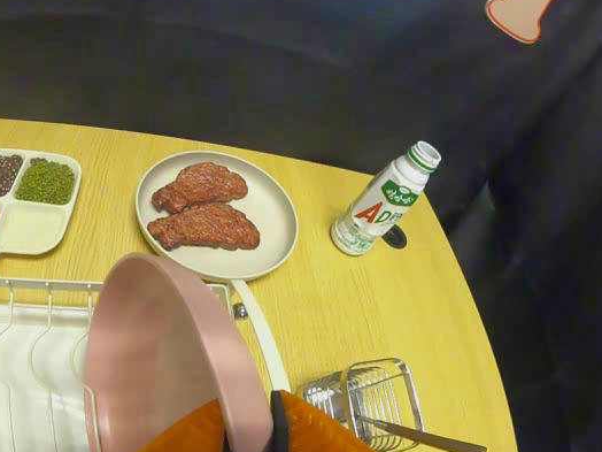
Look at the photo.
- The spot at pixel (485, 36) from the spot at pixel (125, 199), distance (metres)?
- Estimated: 0.606 metres.
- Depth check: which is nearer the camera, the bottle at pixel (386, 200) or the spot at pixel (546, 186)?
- It's the bottle at pixel (386, 200).
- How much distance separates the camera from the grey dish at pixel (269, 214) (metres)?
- About 0.497 metres.
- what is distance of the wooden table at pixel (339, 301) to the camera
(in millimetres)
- Maybe 460 millimetres.
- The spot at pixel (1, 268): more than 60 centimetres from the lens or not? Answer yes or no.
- No
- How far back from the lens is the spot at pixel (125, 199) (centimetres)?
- That's 42.4 centimetres.
